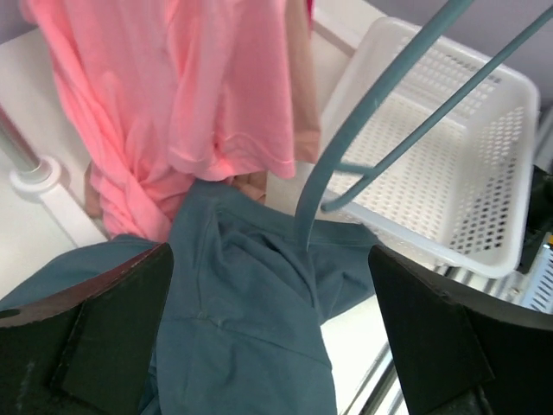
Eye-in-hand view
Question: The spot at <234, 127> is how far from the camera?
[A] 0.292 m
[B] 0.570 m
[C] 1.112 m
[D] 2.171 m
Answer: A

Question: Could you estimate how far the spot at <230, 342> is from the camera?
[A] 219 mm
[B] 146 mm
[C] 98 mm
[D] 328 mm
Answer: D

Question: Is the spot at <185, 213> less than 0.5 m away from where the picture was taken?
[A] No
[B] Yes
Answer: B

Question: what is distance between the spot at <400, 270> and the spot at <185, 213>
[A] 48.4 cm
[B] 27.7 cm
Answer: B

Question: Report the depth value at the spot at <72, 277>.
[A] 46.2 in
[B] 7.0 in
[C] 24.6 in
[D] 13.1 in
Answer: D

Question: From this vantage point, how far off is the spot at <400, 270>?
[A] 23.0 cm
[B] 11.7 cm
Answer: B

